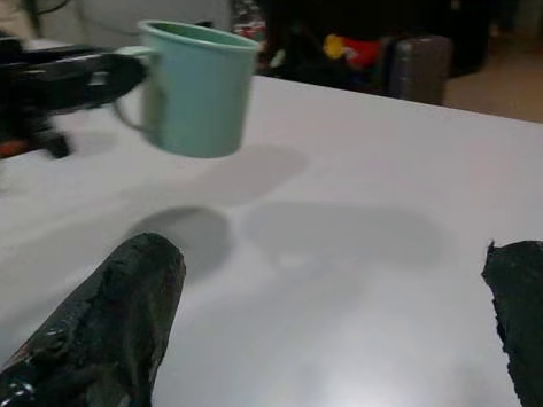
Operator: How far is the green mug seen at <195, 85> from me, looking through this camera?
Robot: ~28.9 cm
Operator: How far does pixel <248, 271> lie from the point of view of this shot?
Robot: ~29.9 cm
Operator: Give me the depth of pixel <225, 253>.
Robot: ~31.6 cm
Operator: does pixel <76, 347> sit further than 5 cm away from the lens
Return a boolean.
Robot: True
Operator: quick check: pixel <137, 62> or pixel <230, 137> closer to cam?
Robot: Pixel <137, 62>
Operator: Give the depth of pixel <334, 260> relative to the camera.
Robot: ~30.5 cm
